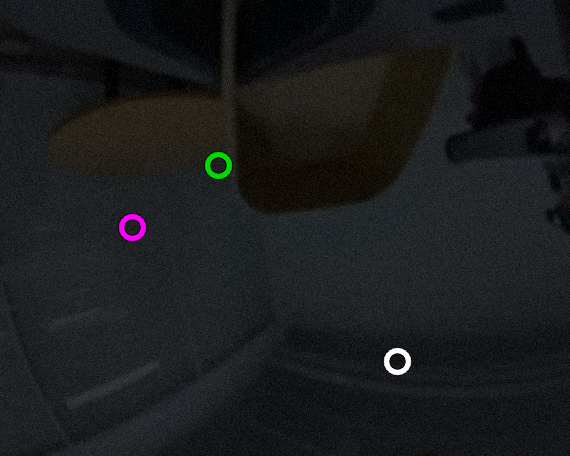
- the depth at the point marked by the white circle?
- 7.7 feet
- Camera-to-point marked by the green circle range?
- 6.6 feet
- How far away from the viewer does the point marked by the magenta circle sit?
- 4.2 feet
